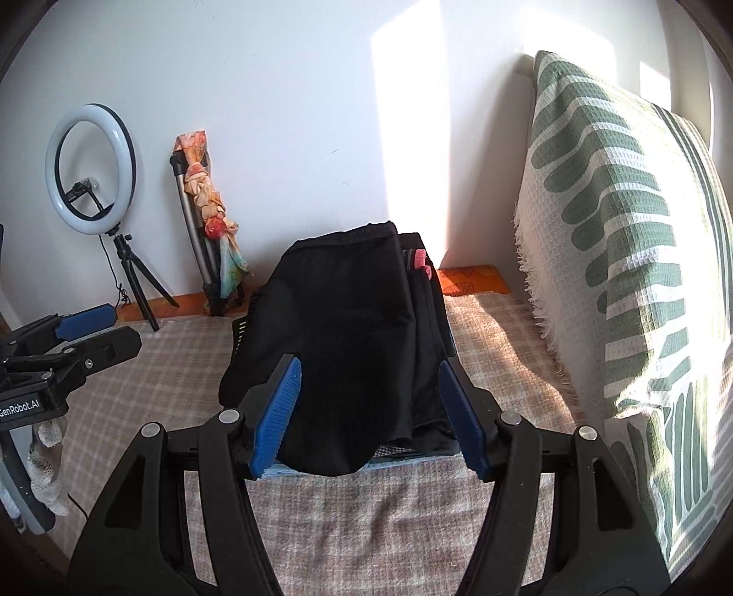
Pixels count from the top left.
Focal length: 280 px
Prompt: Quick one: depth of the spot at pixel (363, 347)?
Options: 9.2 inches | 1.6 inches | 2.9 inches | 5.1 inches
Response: 9.2 inches

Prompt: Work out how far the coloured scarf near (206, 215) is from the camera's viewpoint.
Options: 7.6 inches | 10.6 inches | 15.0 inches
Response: 15.0 inches

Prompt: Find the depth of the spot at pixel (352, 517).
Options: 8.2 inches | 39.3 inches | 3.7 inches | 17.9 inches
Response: 8.2 inches

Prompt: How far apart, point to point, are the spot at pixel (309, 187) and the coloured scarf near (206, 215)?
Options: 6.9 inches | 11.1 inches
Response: 6.9 inches

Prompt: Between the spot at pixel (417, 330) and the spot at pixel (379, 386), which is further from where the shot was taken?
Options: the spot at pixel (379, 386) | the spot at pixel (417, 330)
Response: the spot at pixel (417, 330)

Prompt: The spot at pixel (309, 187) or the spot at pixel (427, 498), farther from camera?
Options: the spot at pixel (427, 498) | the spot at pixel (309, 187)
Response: the spot at pixel (309, 187)

